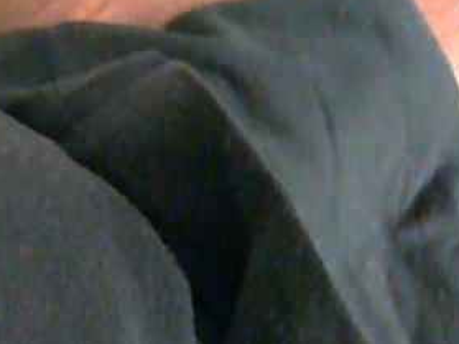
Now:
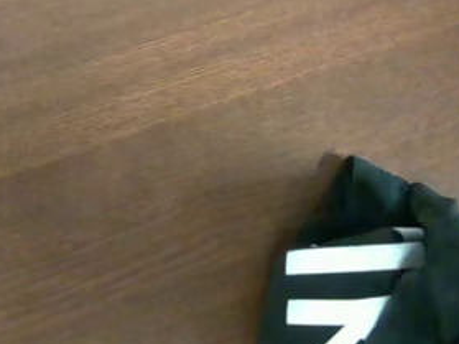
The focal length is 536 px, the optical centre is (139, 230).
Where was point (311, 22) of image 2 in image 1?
out of view
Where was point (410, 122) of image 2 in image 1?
out of view
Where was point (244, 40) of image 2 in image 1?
out of view
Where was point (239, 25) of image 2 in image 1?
out of view
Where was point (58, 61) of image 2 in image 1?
out of view
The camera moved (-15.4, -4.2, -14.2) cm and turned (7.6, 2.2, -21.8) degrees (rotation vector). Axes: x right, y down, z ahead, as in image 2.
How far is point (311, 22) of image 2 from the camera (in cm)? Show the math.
In image 1: out of view, so can't triangulate
Depth ≈ 40.5 cm
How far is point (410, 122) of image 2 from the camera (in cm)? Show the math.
In image 1: out of view, so can't triangulate
Depth ≈ 40.2 cm
